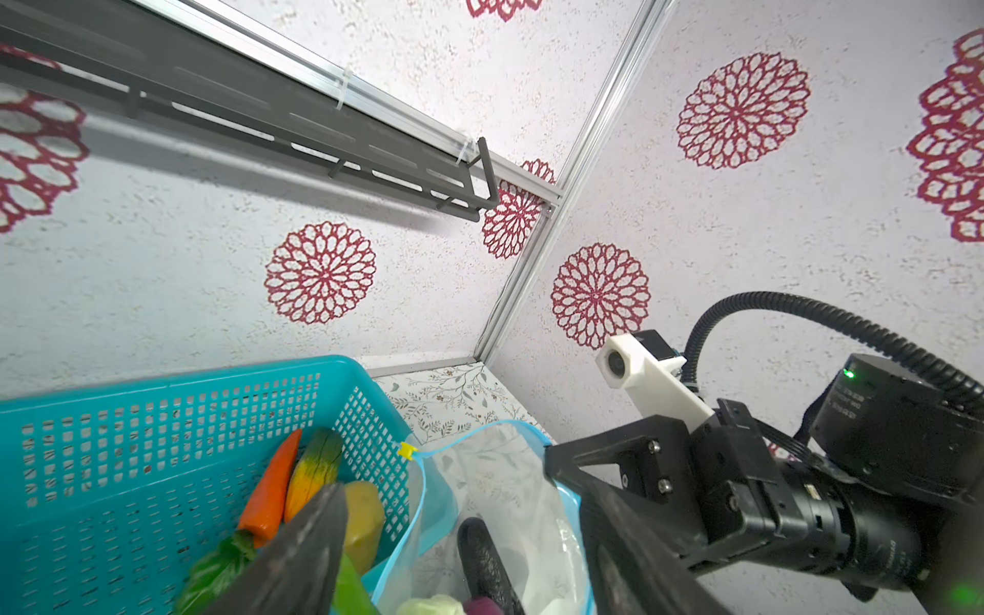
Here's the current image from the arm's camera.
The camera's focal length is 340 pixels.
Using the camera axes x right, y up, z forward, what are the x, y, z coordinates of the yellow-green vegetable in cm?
(-17.1, -17.6, 39.6)
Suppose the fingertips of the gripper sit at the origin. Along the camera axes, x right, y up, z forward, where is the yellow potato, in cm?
(-10.1, -16.1, 27.5)
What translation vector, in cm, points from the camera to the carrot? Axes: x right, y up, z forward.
(-20.1, -18.5, 36.6)
